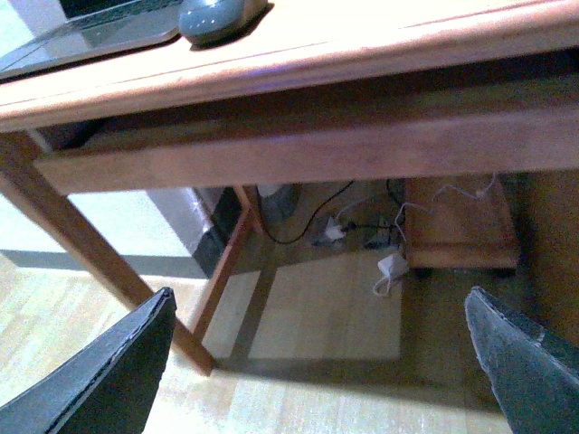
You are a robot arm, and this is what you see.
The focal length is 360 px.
(1) In the picture from the camera on the wrist, what's the up/down difference between the dark grey mouse and the gripper's direction line?
Solution: I'd say 6.5 cm up.
(2) Is the dark grey mouse sitting left or right of the fingertips?
Solution: Easy: left.
(3) What distance along the pointing axis separates the jaws from the dark grey mouse?
Solution: About 23.2 cm, forward only.
